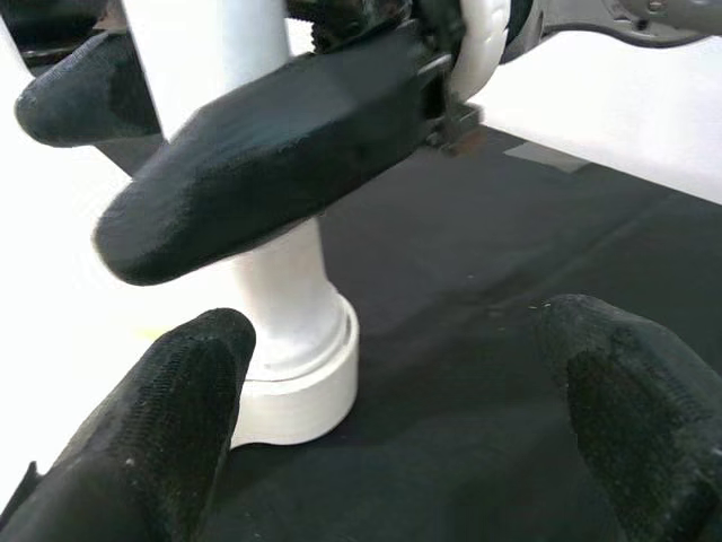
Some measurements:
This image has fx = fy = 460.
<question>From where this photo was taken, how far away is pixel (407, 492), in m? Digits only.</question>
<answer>0.194</answer>
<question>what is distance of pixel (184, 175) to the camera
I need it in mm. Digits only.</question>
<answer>75</answer>
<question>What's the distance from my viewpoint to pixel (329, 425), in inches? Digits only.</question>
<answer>8.5</answer>
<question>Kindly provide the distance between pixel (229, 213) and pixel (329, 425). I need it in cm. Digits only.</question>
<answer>16.0</answer>
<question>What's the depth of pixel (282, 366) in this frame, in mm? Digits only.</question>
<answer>197</answer>
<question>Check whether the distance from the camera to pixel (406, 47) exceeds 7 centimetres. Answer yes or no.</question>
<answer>Yes.</answer>
